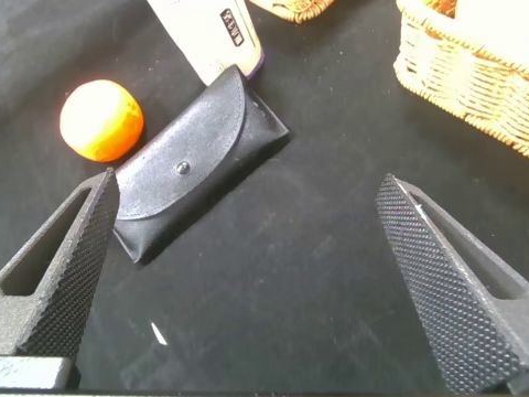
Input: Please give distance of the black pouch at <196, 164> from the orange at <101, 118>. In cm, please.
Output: Approximately 10.5 centimeters.
